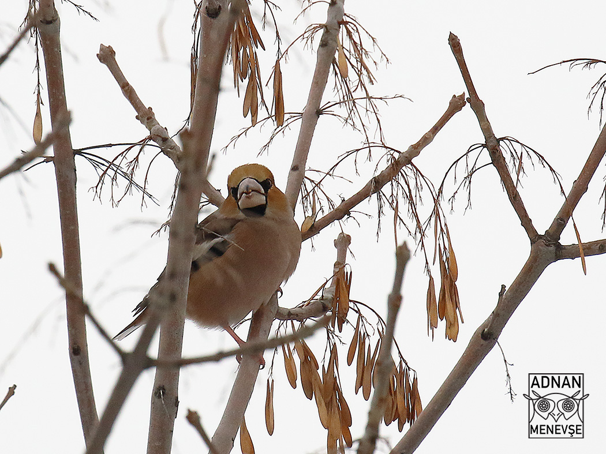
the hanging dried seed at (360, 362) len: 1.6 inches
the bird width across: 3.2 inches
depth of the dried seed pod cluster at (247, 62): 28.6 inches
